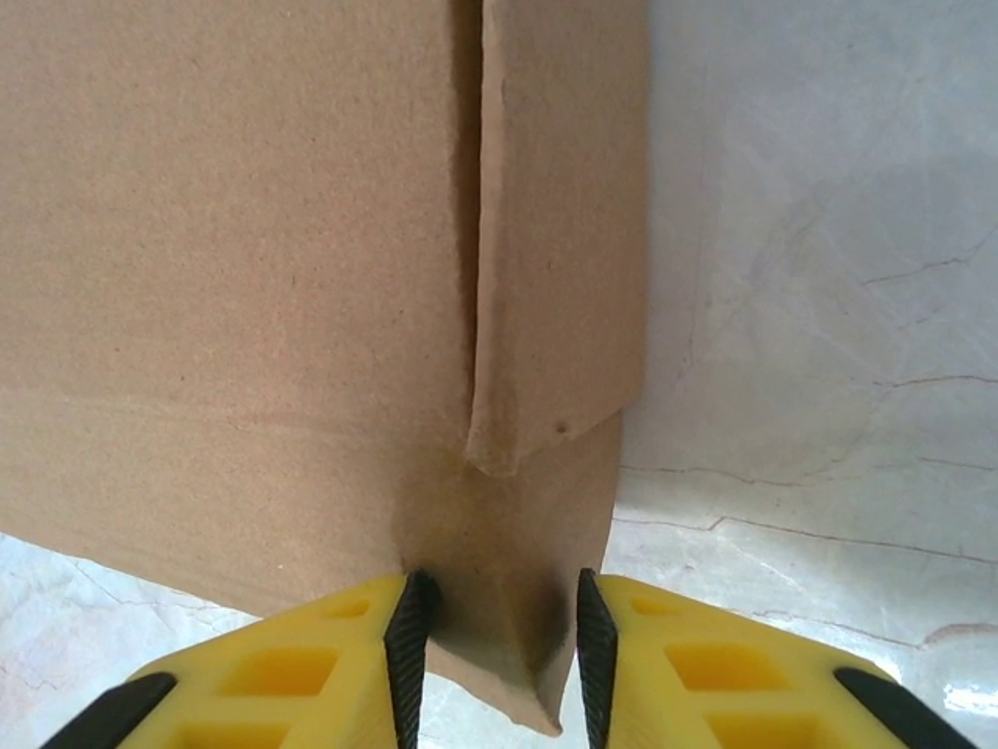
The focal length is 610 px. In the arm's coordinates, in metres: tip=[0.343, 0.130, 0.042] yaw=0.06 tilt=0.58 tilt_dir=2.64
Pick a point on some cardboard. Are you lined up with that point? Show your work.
Cardboard: pixel (323, 242)
Spot straight below the gripper: (501, 607)
Error right in the picture ≈ -0.017 m
Error up in the picture ≈ 0.054 m
Picture right, in the arm's axes = (cos(yaw), sin(yaw)) = (cos(0.06), sin(0.06)) = (0.998, 0.060)
Picture up, in the arm's axes = (-sin(yaw), cos(yaw)) = (-0.060, 0.998)
Move = error right × picture right + error up × picture up = -0.017 × (0.998, 0.060) + 0.054 × (-0.060, 0.998) = (-0.020, 0.053) m
New position = tip + move = (0.343, 0.130) + (-0.020, 0.053) = (0.323, 0.183) m
Distance to move = √((-0.020)² + 0.053²) = 0.057 m
Lined up (within 0.02 m)? 0.057 ≥ 0.02, so no
